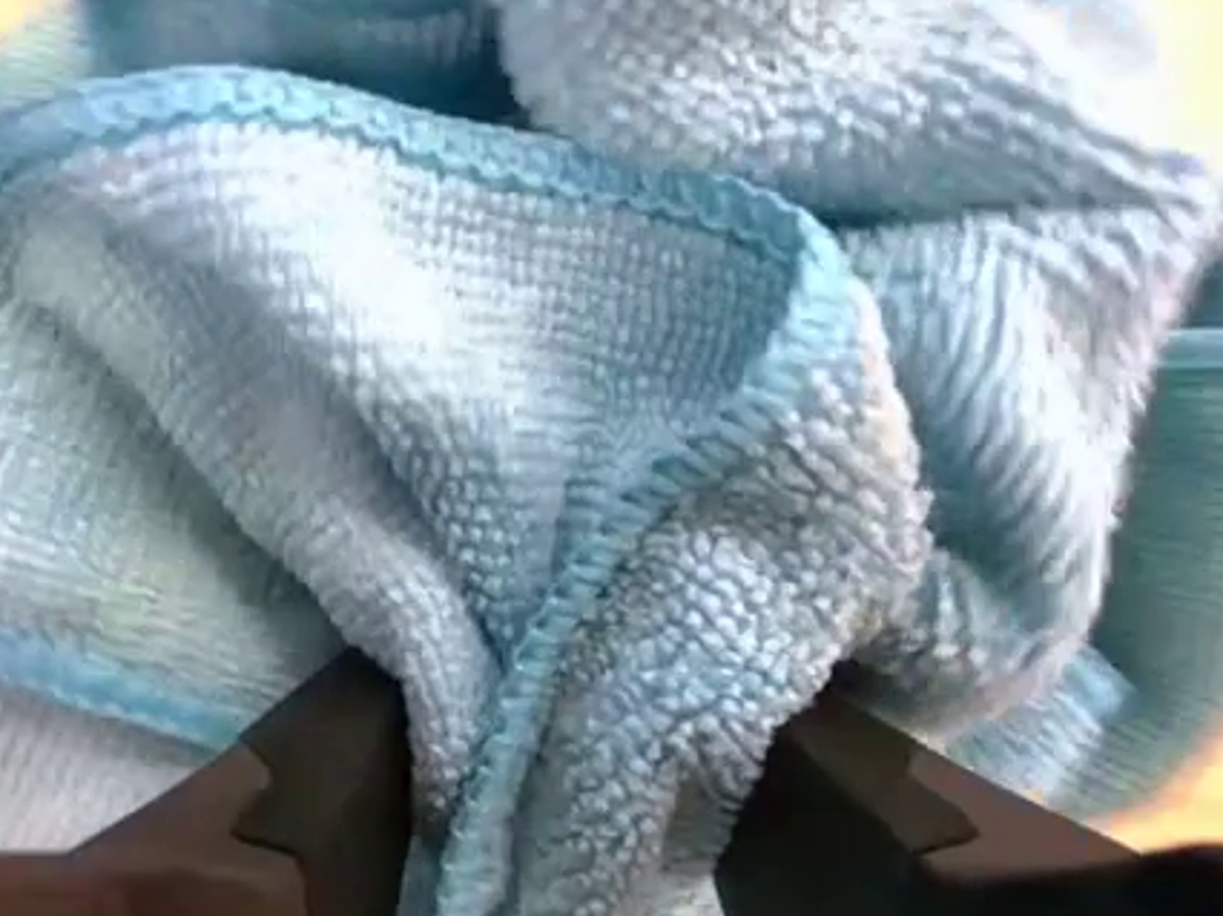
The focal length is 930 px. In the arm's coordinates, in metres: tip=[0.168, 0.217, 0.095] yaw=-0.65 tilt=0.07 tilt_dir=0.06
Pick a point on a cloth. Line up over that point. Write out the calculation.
Cloth: pixel (612, 406)
Where the gripper would land: (559, 672)
Error right in the picture ≈ 0.002 m
Error up in the picture ≈ 0.034 m
Picture right, in the arm's axes = (cos(yaw), sin(yaw)) = (cos(-0.65), sin(-0.65)) = (0.796, -0.605)
Picture up, in the arm's axes = (-sin(yaw), cos(yaw)) = (0.605, 0.796)
Move = error right * picture right + error up * picture up = 0.002 * (0.796, -0.605) + 0.034 * (0.605, 0.796) = (0.022, 0.026) m
Target = tip + move = (0.168, 0.217) + (0.022, 0.026) = (0.190, 0.243) m
Distance to move = sqrt(0.022^2 + 0.026^2) = 0.034 m
Lined up to begin with (within 0.02 m)? 0.034 >= 0.02, so no
